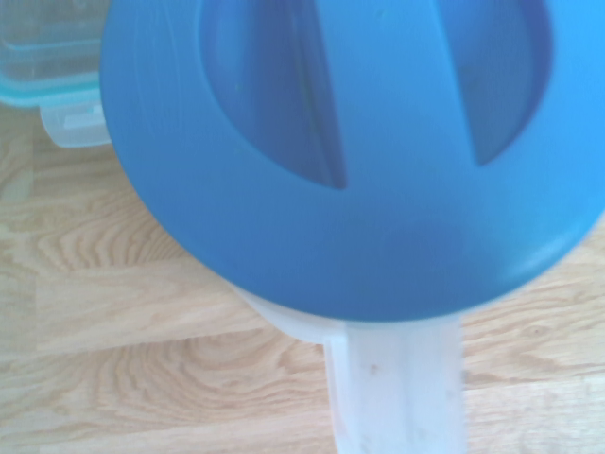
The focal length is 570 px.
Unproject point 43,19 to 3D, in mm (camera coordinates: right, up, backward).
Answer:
(-149, 116, -331)

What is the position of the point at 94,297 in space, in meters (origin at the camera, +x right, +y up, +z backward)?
(-0.129, -0.047, -0.356)

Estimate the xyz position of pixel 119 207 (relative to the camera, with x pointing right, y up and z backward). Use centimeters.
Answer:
(-11.8, 0.9, -36.9)

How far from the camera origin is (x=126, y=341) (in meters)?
0.350

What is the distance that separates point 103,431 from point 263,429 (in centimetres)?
9.3

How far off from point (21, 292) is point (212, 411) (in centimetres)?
13.9

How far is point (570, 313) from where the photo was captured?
362mm

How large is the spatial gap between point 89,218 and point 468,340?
25.0 cm

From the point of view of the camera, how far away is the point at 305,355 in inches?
13.84

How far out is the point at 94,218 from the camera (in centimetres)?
36.7

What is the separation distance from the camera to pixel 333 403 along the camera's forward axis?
346 mm

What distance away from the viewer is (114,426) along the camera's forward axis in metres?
0.340

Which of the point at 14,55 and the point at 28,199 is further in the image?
the point at 28,199

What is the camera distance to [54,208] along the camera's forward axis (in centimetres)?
36.8

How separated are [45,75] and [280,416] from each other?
0.772 ft

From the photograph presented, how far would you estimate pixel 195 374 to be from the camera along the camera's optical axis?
13.67 inches

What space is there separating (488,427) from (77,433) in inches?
9.53

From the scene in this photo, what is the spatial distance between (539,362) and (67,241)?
30.2 centimetres

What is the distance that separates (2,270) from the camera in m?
0.359
